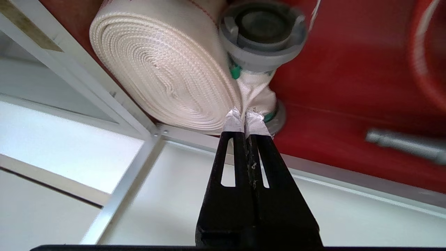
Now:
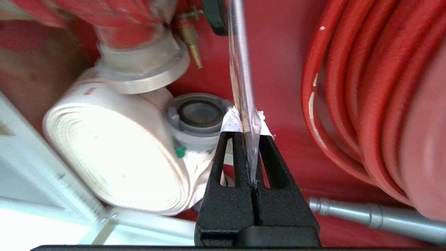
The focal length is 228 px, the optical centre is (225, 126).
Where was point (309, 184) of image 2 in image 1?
[370, 113]
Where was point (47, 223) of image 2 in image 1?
[106, 134]
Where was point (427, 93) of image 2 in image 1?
out of view
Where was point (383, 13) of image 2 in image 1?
out of view
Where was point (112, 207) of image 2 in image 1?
[162, 124]
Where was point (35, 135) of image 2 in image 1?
[81, 51]
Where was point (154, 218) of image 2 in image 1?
[203, 136]
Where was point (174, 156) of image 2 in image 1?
[228, 77]
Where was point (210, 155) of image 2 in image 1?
[269, 77]
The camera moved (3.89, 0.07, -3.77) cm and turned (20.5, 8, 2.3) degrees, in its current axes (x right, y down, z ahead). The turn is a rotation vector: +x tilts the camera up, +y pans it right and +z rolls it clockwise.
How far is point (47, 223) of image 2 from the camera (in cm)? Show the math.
Same point in image 1: (106, 134)
Lens distortion: small
Corrected for the turn = (106, 134) rotated by (-20.5, -8, -2.3) degrees = (50, 232)
Parallax in y = 232 - 223 = 9 px, too small to triangulate
Depth ≈ 49.9 cm
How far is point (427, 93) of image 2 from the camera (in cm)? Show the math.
Same point in image 1: out of view, so can't triangulate
Depth ≈ 16.1 cm
